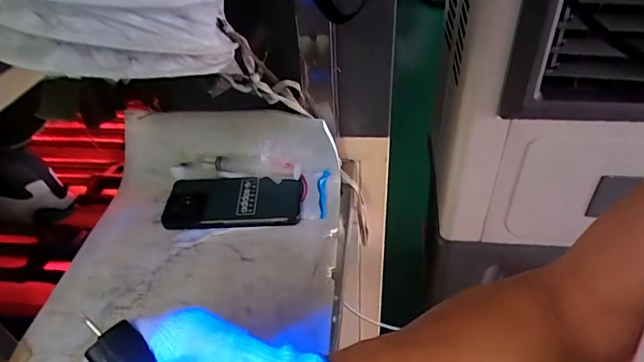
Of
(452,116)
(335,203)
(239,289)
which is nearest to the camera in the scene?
(239,289)

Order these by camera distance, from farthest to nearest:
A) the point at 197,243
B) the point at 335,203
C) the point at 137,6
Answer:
the point at 335,203 → the point at 197,243 → the point at 137,6

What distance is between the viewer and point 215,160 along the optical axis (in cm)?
58.4

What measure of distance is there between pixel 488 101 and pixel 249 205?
36.8 centimetres

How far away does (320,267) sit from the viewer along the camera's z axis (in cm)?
48.4

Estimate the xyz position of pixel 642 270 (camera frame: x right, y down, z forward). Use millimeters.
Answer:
(207, 58, 287)

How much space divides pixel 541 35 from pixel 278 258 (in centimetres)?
42.4

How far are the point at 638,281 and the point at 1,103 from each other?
0.58 m

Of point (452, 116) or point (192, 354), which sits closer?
point (192, 354)

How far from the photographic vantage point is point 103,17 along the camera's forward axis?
32.1 cm

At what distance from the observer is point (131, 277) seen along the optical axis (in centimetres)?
48.4

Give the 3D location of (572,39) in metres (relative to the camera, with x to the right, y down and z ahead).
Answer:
(0.318, -0.180, 0.566)

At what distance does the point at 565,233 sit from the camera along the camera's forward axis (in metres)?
0.77

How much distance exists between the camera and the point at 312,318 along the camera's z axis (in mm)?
435

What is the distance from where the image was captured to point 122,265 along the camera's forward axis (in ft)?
1.64

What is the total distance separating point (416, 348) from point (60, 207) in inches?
20.82

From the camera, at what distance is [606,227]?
1.049ft

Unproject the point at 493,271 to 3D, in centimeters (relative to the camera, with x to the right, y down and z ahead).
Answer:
(33.6, 17.8, 87.0)

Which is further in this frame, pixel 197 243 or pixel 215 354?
pixel 197 243

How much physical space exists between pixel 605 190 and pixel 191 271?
0.64 meters

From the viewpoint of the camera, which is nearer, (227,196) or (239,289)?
(239,289)

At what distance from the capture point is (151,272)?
0.49 m

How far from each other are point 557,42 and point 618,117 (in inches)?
5.86
